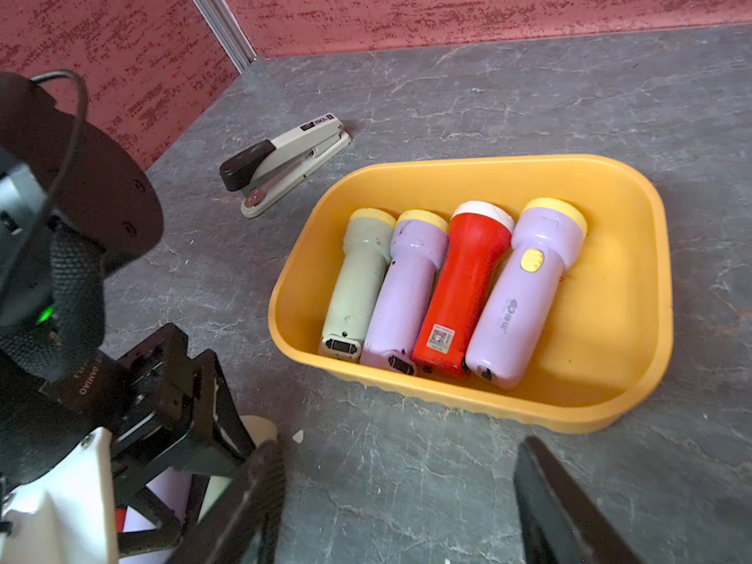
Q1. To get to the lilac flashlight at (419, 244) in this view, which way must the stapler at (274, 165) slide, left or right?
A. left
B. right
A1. B

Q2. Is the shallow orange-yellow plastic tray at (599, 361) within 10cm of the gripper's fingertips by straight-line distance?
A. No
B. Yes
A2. A

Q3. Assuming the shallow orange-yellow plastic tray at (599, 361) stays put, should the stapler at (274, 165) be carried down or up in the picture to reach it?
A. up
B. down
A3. B

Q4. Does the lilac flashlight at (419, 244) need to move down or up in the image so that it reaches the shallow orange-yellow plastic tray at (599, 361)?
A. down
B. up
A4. A

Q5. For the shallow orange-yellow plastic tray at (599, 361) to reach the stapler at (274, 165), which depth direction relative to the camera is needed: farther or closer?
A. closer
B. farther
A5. B

